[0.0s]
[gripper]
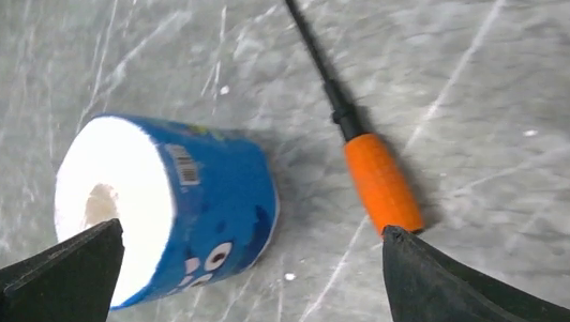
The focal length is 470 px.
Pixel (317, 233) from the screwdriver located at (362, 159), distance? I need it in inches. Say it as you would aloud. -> Three inches.
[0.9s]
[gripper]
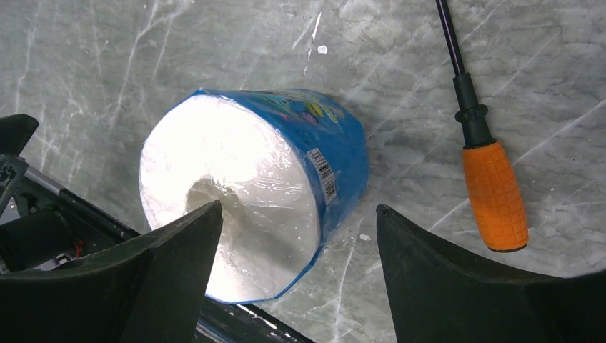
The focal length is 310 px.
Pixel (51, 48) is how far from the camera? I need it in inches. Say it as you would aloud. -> Thirteen inches.
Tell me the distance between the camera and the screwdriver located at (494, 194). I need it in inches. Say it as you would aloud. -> Seven inches.
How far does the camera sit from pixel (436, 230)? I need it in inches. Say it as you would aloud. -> Nine inches.
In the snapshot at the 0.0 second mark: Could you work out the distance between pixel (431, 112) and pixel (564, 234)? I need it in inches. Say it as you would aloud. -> Four inches.
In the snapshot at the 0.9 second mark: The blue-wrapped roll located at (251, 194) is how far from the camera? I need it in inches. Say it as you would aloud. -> Six inches.
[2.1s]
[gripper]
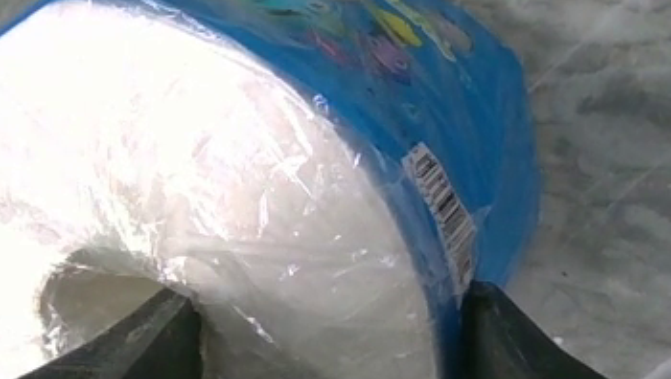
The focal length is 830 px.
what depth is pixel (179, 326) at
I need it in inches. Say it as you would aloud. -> Five inches.
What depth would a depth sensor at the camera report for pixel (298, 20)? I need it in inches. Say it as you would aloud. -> Five inches.
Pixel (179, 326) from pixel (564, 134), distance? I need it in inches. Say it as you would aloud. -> Five inches.
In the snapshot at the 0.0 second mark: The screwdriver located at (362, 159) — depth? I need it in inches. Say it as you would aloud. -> Ten inches.
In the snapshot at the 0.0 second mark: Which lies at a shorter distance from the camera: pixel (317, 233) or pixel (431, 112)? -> Pixel (431, 112).
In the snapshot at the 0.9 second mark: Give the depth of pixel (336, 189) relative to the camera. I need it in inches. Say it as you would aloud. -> Six inches.
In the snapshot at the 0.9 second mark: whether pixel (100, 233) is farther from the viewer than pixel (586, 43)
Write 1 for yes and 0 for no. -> 1
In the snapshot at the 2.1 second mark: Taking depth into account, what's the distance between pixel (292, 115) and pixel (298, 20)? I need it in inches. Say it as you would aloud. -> One inch.
